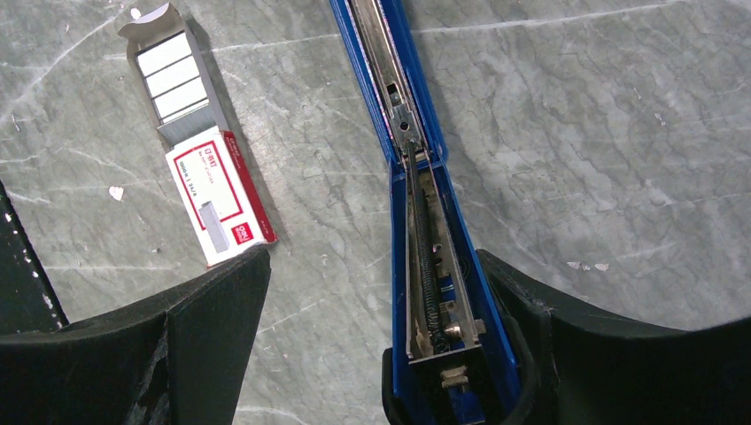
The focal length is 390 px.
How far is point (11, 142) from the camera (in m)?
0.24
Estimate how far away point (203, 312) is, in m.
0.10
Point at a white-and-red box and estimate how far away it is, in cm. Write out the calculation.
Pixel: (205, 159)
Edge pixels: (186, 207), (252, 181)
Size in the image = √((252 − 186)² + (207 − 181)²) = 71 px
Physical size ≈ 3.8 cm
Depth = focal length × physical size / size in the image = 390 × 3.8 / 71 = 20.9 cm
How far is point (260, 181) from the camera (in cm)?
22.3
